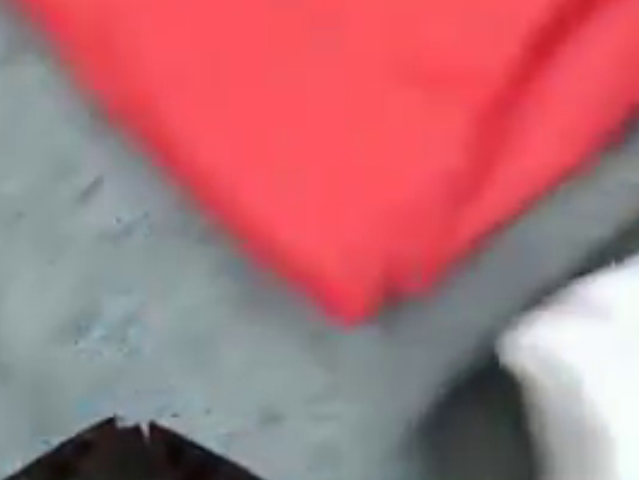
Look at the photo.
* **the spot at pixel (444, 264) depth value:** 20.6 centimetres
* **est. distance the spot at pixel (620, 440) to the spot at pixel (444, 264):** 4.4 centimetres
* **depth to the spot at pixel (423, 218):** 19.9 centimetres
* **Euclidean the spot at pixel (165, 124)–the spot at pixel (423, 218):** 4.9 centimetres
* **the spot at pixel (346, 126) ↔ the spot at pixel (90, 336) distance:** 6.6 centimetres
